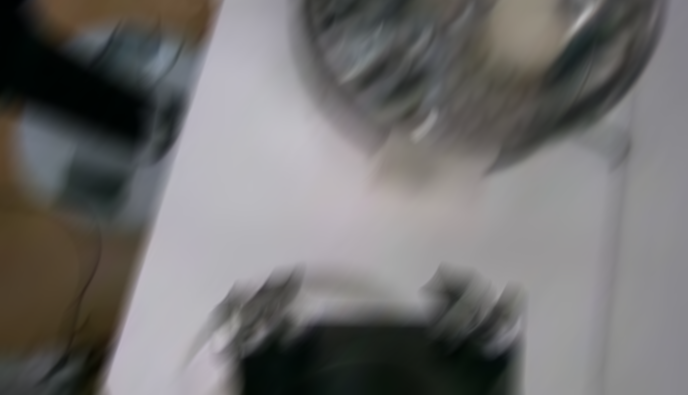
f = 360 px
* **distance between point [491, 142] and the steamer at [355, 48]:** 15 cm
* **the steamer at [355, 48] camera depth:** 33 cm
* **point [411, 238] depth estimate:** 47 cm
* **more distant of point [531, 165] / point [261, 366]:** point [531, 165]
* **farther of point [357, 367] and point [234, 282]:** point [234, 282]
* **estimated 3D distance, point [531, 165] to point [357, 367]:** 45 cm
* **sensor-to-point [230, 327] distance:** 16 cm
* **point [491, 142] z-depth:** 27 cm
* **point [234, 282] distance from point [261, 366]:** 33 cm
